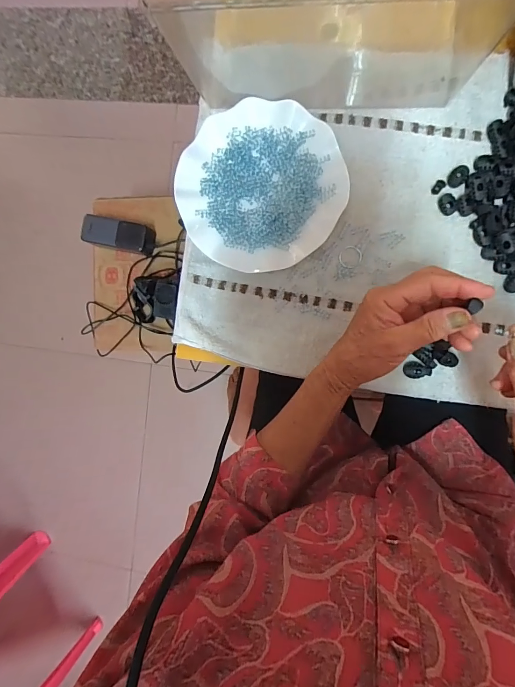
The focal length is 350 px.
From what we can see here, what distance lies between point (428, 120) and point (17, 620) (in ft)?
5.314

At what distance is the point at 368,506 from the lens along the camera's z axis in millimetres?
335

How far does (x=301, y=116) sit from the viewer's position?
1.242ft

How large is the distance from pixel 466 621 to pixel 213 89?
0.545 m

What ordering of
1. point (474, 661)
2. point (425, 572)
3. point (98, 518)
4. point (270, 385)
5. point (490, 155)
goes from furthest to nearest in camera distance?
point (98, 518) → point (270, 385) → point (490, 155) → point (425, 572) → point (474, 661)

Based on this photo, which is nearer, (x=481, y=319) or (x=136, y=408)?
(x=481, y=319)

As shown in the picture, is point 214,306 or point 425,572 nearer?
point 425,572

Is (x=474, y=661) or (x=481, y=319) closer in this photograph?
(x=474, y=661)

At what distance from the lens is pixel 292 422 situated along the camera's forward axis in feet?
1.154

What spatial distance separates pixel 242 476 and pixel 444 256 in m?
0.325

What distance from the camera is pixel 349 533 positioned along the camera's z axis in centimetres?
31.7

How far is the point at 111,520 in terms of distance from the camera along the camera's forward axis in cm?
131.4

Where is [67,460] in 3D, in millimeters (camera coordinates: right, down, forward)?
(-664, 409, 1219)

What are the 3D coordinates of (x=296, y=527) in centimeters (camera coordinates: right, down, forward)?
(3.7, 17.3, 32.9)

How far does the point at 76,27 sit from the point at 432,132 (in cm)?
110.1

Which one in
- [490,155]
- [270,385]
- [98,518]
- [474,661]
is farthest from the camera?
[98,518]

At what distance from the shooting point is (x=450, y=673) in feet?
0.683

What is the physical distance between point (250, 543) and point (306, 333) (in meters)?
0.220

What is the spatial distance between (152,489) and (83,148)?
1068 mm

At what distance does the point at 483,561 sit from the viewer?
0.320 metres

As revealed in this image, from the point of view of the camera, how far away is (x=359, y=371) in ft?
1.039

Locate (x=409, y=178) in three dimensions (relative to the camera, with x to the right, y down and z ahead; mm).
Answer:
(167, -182, 385)

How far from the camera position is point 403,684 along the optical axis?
0.653ft
